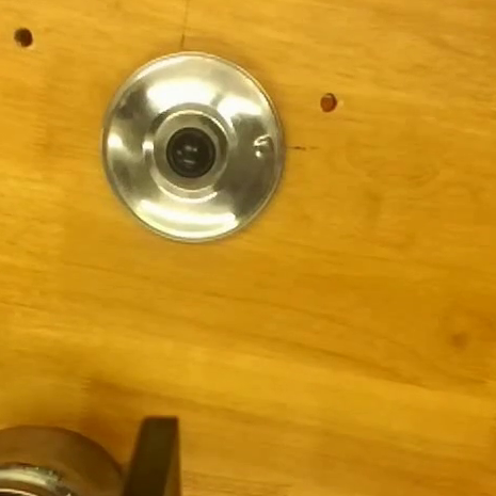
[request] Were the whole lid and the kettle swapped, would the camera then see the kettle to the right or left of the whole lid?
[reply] Right
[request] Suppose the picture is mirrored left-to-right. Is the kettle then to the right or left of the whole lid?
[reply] Right
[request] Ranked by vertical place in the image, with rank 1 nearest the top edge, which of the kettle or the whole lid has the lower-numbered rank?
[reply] The whole lid
